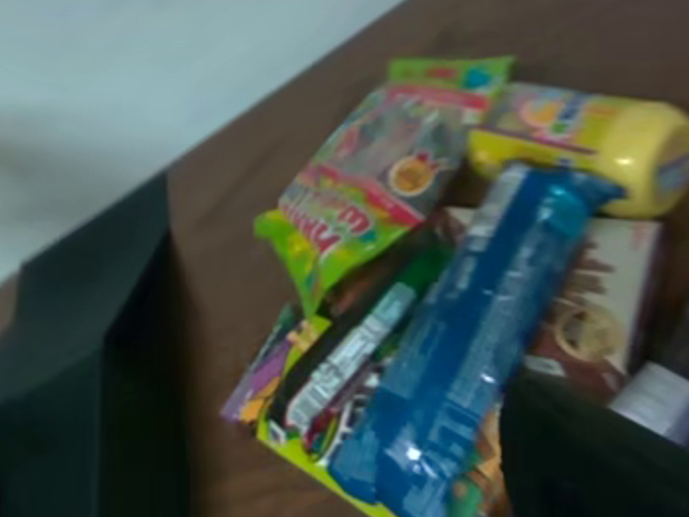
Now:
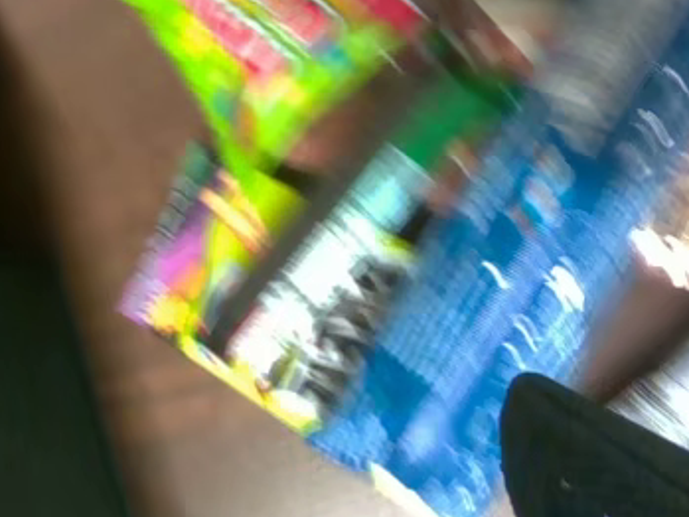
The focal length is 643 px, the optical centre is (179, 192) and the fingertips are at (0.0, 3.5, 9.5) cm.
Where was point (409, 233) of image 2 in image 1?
[402, 326]
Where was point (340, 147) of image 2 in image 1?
[371, 291]
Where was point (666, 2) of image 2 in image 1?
[520, 187]
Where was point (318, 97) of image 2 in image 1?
[358, 260]
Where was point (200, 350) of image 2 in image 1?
[268, 429]
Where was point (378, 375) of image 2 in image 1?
[375, 405]
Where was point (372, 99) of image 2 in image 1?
[390, 263]
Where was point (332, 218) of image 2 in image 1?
[362, 324]
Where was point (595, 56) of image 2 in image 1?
[487, 211]
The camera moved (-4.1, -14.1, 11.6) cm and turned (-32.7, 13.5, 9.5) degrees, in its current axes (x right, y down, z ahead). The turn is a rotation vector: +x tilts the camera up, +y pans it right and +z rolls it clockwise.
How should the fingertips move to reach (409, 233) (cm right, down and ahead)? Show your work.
In image 1: (402, 326)
Lens distortion: small
Without the rotation = (402, 326) rotated by (32.7, -13.5, -9.5) degrees = (235, -79)
Parallax in y = -79 - 233 = -312 px
Pixels from centre = -79 - 192 = -271 px
Depth = (focal length * move down - pixels from centre * move ahead) / parallax = (643 * (-14.1) - (-271) * 11.6) / (-312) = (-9066.3 - (-3143.6)) / (-312) = -5922.7 / (-312) = 19.0 cm
Right of the camera = (x - centre x) * depth / focal length = (409 - 179) * 19.0 / 643 = 6.8 cm
Down from the camera = (y - centre y) * depth / focal length = (233 - 192) * 19.0 / 643 = 1.2 cm
From the fingertips = (right, down, depth) - fingertips = (6.8, 1.2, 19.0) - (0.0, 3.5, 9.5) = (6.8, -2.3, 9.5) cm
Between the fingers? no
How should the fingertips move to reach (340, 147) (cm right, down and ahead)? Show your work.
In image 1: (371, 291)
Lens distortion: small
Without the rotation = (371, 291) rotated by (32.7, -13.5, -9.5) degrees = (203, -113)
Parallax in y = -113 - 147 = -260 px
Pixels from centre = -113 - 192 = -305 px
Depth = (focal length * move down - pixels from centre * move ahead) / parallax = (643 * (-14.1) - (-305) * 11.6) / (-260) = (-9066.3 - (-3538)) / (-260) = -5528.3 / (-260) = 21.3 cm
Right of the camera = (x - centre x) * depth / focal length = (340 - 179) * 21.3 / 643 = 5.3 cm
Down from the camera = (y - centre y) * depth / focal length = (147 - 192) * 21.3 / 643 = -1.5 cm
From the fingertips = (right, down, depth) - fingertips = (5.3, -1.5, 21.3) - (0.0, 3.5, 9.5) = (5.3, -5.0, 11.8) cm
Between the fingers? no
